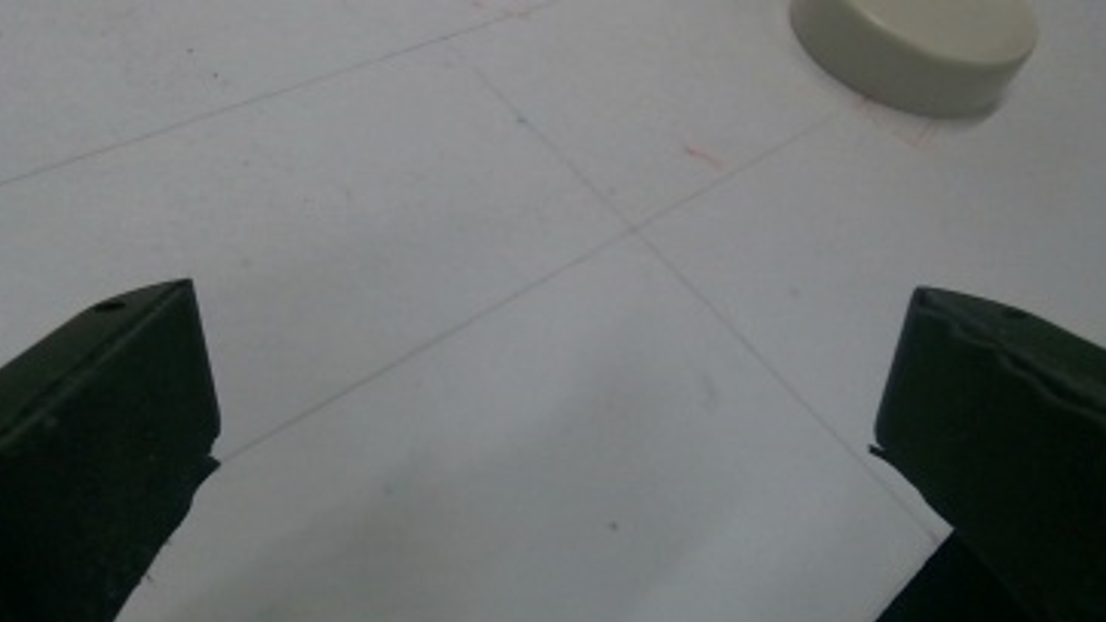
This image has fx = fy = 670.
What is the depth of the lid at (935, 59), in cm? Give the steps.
Real size ≈ 7.1 cm
Edges: (813, 59), (1027, 59)
Apparent size = 1027 - 813 = 214 px
Depth = focal length · real size / apparent size = 670 · 7.1 / 214 = 22.2 cm
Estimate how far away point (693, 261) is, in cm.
18.3
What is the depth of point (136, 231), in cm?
15.9
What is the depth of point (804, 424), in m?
0.162
